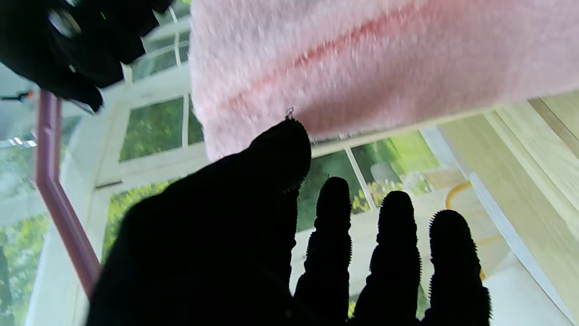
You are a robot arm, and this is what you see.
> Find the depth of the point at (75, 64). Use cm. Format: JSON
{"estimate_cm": 15.4}
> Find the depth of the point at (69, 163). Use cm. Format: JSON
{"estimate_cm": 64.9}
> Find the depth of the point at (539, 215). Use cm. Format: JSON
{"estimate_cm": 32.1}
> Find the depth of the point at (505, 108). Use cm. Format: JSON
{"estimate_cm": 31.2}
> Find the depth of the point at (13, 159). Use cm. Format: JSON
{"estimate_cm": 66.6}
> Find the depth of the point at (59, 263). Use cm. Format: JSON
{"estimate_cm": 51.2}
